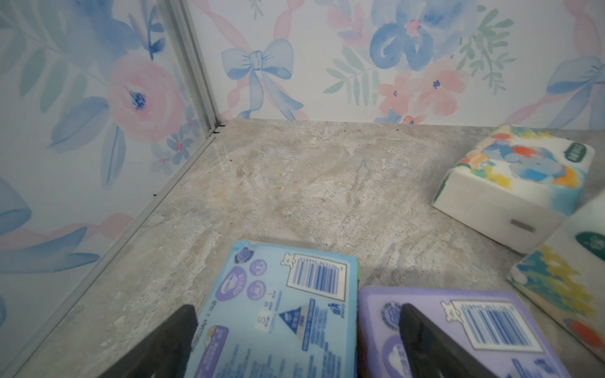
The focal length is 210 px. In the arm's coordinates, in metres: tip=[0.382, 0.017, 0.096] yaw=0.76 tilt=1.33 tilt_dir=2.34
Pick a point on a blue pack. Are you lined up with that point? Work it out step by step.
Blue pack: at (262, 326)
Where the gripper would land if lowered straight down: (301, 335)
Offset right in the image ≈ -0.022 m
Offset up in the image ≈ 0.004 m
Image right, in the arm's axes = (cos(yaw), sin(yaw)) = (cos(0.76), sin(0.76)) = (0.725, 0.689)
Image up, in the arm's axes = (-sin(yaw), cos(yaw)) = (-0.689, 0.725)
Move = offset right × image right + offset up × image up = -0.022 × (0.725, 0.689) + 0.004 × (-0.689, 0.725) = (-0.019, -0.012) m
New position = tip + move = (0.382, 0.017) + (-0.019, -0.012) = (0.363, 0.005) m
Distance to move = √((-0.019)² + (-0.012)²) = 0.022 m
Lined up (within 0.02 m)? 0.022 ≥ 0.02, so no
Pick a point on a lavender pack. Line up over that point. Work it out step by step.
Lavender pack: at (484, 314)
Where the gripper would land if lowered straight down: (301, 335)
Offset right in the image ≈ 0.102 m
Offset up in the image ≈ 0.008 m
Image right, in the arm's axes = (cos(yaw), sin(yaw)) = (cos(0.76), sin(0.76)) = (0.725, 0.689)
Image up, in the arm's axes = (-sin(yaw), cos(yaw)) = (-0.689, 0.725)
Move = offset right × image right + offset up × image up = 0.102 × (0.725, 0.689) + 0.008 × (-0.689, 0.725) = (0.068, 0.076) m
New position = tip + move = (0.382, 0.017) + (0.068, 0.076) = (0.450, 0.093) m
Distance to move = √(0.068² + 0.076²) = 0.102 m
Lined up before the move (within 0.02 m)? 0.102 ≥ 0.02, so no
